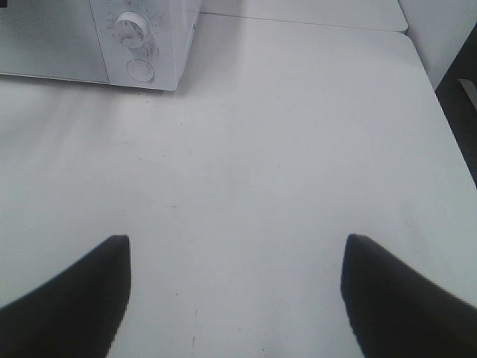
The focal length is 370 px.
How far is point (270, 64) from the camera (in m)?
0.602
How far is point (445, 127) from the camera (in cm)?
53.8
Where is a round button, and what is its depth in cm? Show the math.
Location: (131, 26)
Edges: (119, 35), (147, 21)
Apparent size = sqrt((147 - 119)**2 + (35 - 21)**2) = 31 px
Physical size ~ 3.6 cm
Depth = focal length * physical size / apparent size = 370 * 3.6 / 31 = 43.0 cm
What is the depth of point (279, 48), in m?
0.635
